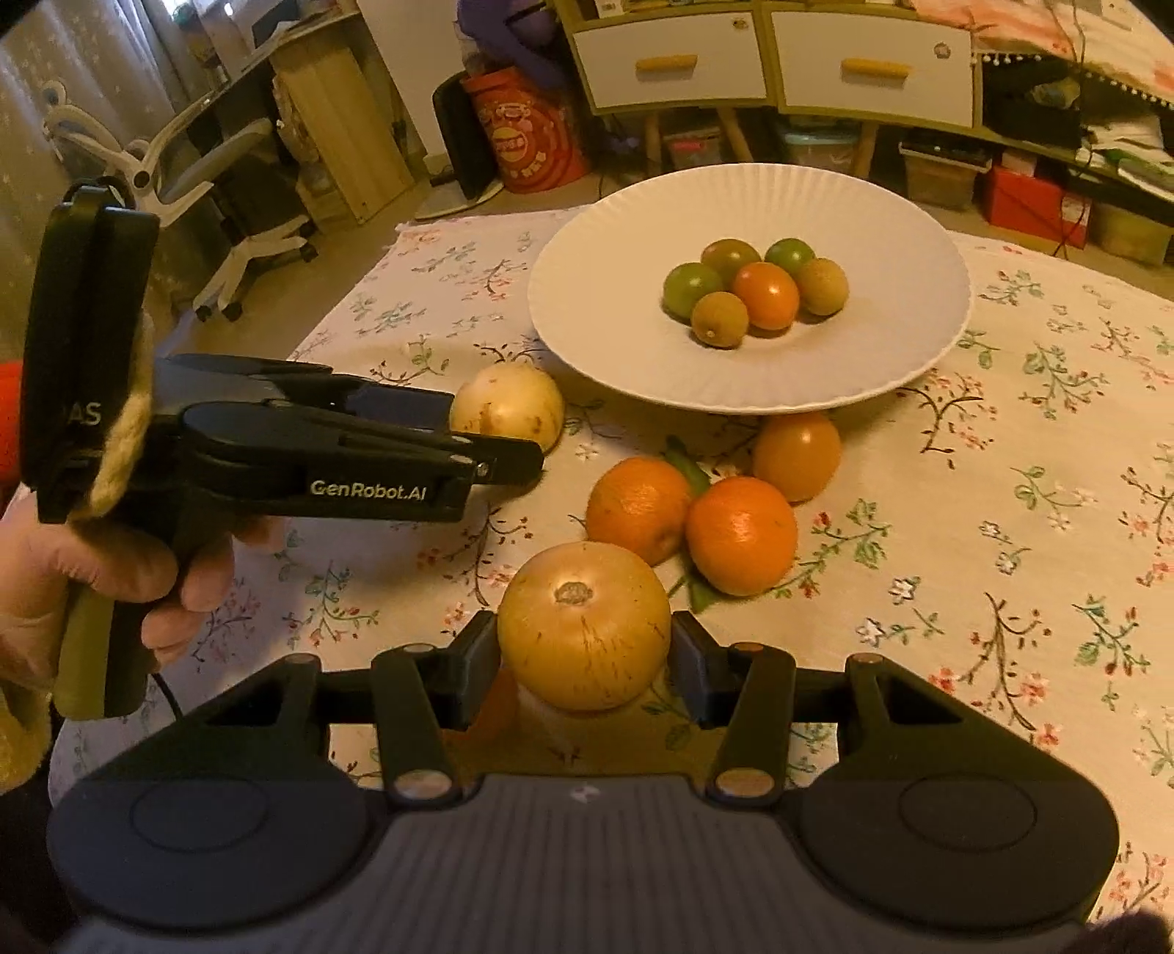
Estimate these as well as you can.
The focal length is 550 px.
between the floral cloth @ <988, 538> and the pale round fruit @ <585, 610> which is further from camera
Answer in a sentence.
Of the pair the floral cloth @ <988, 538> and the pale round fruit @ <585, 610>, the one farther out is the floral cloth.
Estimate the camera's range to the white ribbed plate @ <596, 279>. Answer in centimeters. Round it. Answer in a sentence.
Relative to the camera, the white ribbed plate @ <596, 279> sits at a depth of 26 cm.
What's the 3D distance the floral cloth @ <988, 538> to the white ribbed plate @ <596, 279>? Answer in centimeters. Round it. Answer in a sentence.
The white ribbed plate @ <596, 279> lies at a distance from the floral cloth @ <988, 538> of about 21 cm.
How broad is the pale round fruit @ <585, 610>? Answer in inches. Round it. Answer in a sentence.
In reality, the pale round fruit @ <585, 610> is 2 in wide.
